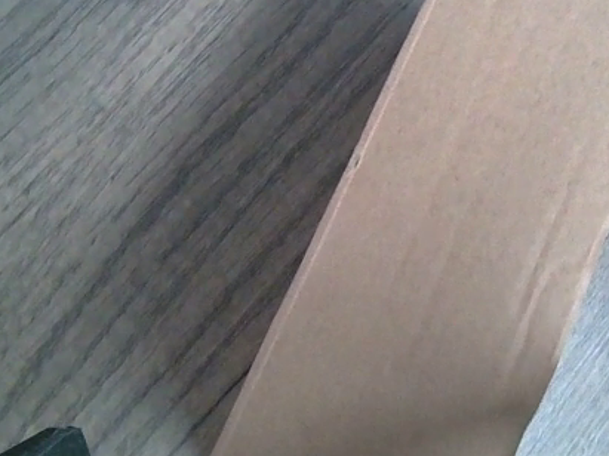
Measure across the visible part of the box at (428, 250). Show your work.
True size ≈ 5.1 cm
Endpoints: (330, 204), (572, 318)
Size in pixels = √((572 - 330)² + (318 - 204)²) = 268 px
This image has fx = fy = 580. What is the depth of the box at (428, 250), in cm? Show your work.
Depth = focal length × true size / size in pixels = 580 × 5.1 / 268 = 11.0 cm
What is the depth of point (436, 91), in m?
0.111
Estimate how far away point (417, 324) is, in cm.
10.8
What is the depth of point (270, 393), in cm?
10.6
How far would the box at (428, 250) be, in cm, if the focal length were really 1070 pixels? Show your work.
Depth = focal length × true size / size in pixels = 1070 × 5.1 / 268 = 20.4 cm
